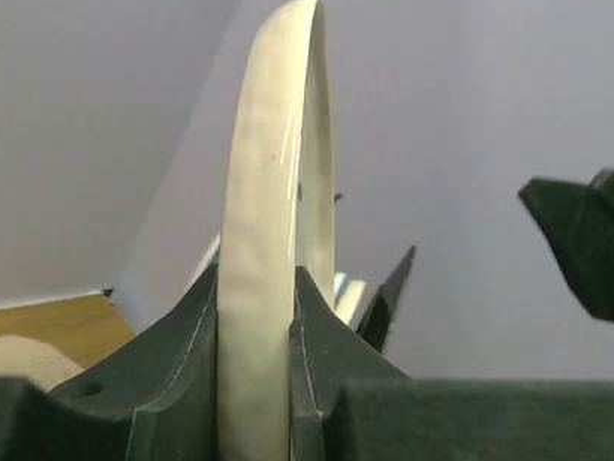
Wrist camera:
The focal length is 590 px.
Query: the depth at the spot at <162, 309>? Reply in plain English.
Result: The camera is separated from the spot at <162, 309> by 101.1 cm.
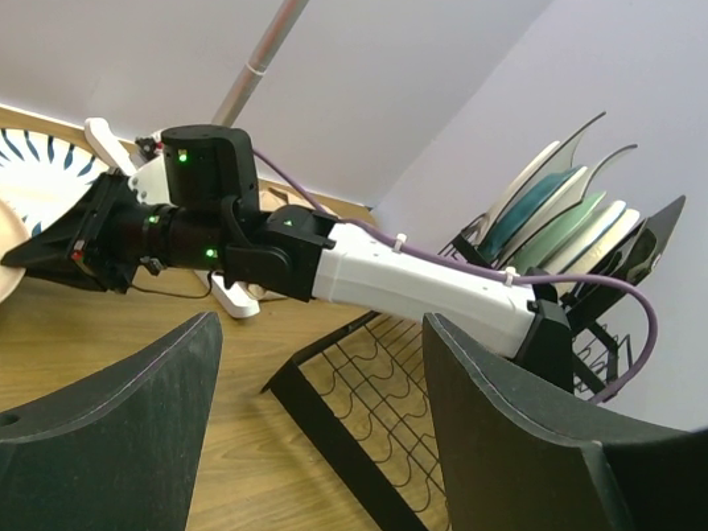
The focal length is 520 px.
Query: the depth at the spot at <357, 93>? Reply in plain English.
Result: The camera is separated from the spot at <357, 93> by 94.1 cm.
